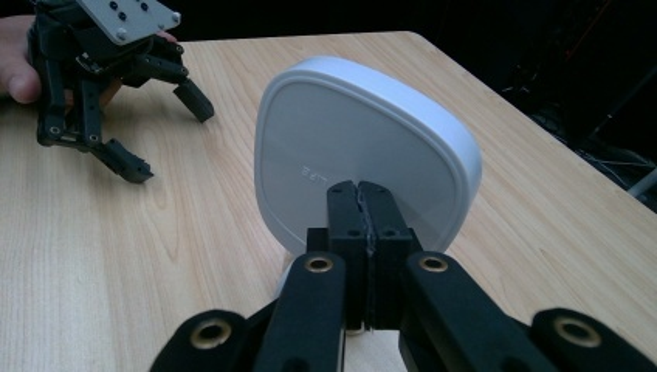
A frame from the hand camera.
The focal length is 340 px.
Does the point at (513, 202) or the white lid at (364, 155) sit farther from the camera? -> point at (513, 202)
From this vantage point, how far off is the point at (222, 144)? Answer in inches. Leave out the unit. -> 12.8
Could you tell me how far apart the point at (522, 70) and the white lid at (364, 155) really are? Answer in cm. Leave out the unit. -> 183.9
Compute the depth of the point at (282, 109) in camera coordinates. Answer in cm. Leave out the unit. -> 11.3
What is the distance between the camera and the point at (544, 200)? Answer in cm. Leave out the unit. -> 35.5
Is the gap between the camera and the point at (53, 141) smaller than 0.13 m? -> no
